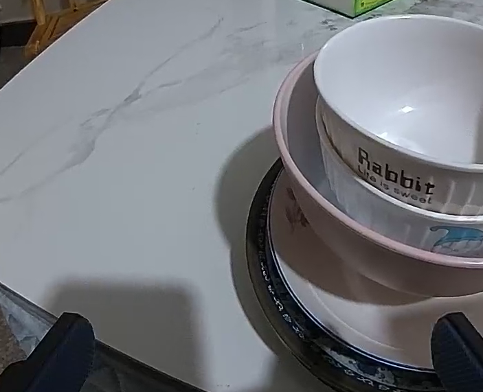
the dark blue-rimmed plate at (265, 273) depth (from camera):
0.201 m.
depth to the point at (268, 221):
0.216 m.
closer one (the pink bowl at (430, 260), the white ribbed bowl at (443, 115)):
The pink bowl.
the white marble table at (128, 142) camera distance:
0.333 m.
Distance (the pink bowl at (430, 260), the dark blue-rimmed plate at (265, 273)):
0.093 m.
